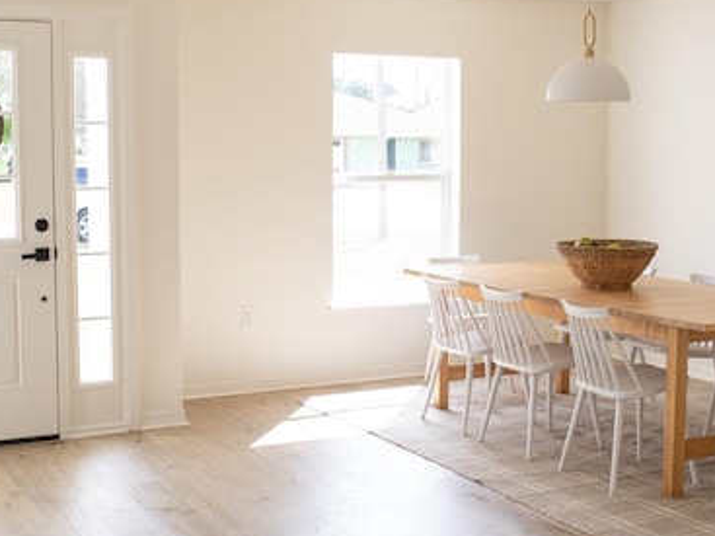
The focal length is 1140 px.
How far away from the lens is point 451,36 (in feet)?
23.7

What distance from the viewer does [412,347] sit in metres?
7.32

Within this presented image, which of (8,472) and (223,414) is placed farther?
(223,414)

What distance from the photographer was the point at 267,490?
190 inches

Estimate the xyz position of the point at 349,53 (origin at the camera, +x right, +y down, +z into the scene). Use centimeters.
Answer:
(-5, -132, 693)

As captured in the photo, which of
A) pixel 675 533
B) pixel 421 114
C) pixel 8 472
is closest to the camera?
pixel 675 533

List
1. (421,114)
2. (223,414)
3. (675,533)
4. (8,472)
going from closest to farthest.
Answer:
(675,533)
(8,472)
(223,414)
(421,114)

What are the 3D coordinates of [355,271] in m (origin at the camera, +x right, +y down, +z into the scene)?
(-0.01, 0.02, 7.42)

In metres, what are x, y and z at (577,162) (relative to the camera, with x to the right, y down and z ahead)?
(1.52, -0.73, 7.81)

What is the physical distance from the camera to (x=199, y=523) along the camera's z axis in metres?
4.40

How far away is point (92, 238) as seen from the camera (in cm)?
574

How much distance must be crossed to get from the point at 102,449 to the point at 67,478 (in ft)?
1.59

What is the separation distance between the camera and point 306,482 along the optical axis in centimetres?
495

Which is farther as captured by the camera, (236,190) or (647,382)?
(236,190)

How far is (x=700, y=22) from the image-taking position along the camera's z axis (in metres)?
6.96

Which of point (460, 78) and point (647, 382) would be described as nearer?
point (647, 382)

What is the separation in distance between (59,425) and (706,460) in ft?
10.3

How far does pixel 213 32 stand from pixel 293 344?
1.91m

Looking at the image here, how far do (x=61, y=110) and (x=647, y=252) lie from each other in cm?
295

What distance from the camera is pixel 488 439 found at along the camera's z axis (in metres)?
5.64

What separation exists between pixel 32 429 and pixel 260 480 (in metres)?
1.36

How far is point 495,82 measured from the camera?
293 inches

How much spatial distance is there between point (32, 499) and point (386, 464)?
156cm
